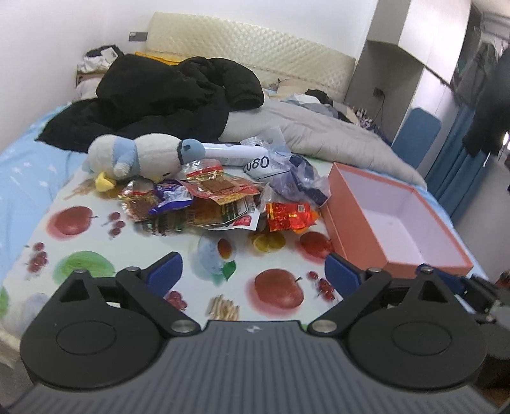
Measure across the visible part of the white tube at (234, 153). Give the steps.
Real size ~ 5.8 cm
Edges: (234, 165), (235, 144)
Size in pixels = sqrt((235 - 234)**2 + (165 - 144)**2) = 21 px
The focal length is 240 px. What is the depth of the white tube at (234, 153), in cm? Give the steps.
Distance = focal length * real size / size in pixels = 240 * 5.8 / 21 = 66.3 cm
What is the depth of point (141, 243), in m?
0.375
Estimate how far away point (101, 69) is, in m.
1.298
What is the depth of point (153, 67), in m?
0.606
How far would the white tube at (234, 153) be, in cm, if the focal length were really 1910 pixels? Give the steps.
Distance = focal length * real size / size in pixels = 1910 * 5.8 / 21 = 527.5 cm
